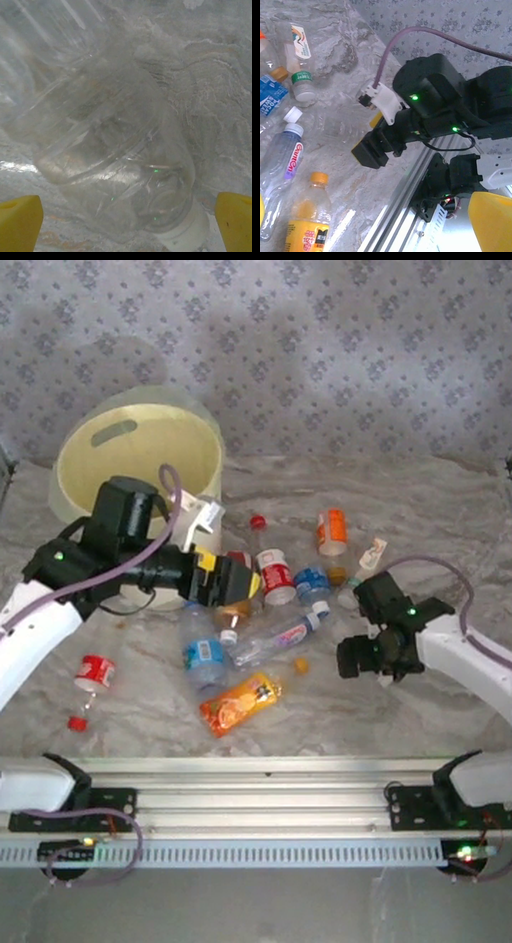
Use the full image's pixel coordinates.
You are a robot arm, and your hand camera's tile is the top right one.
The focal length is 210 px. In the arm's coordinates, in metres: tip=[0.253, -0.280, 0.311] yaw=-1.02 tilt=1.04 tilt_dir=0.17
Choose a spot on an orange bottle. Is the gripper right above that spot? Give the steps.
Orange bottle: at (311, 210)
Where the gripper would land: (264, 224)
Error right in the picture: about 0.054 m
Error up in the picture: about 0.020 m
Picture right, in the arm's axes = (cos(yaw), sin(yaw)) = (cos(-1.02), sin(-1.02)) = (0.523, -0.852)
Picture up, in the arm's axes = (-sin(yaw), cos(yaw)) = (0.852, 0.523)
Move = error right * picture right + error up * picture up = 0.054 * (0.523, -0.852) + 0.020 * (0.852, 0.523) = (0.045, -0.036) m
Target = tip + move = (0.253, -0.280) + (0.045, -0.036) = (0.298, -0.316) m
Distance to move = sqrt(0.045^2 + (-0.036)^2) = 0.058 m
Lined up (within 0.02 m)? 0.058 >= 0.02, so no
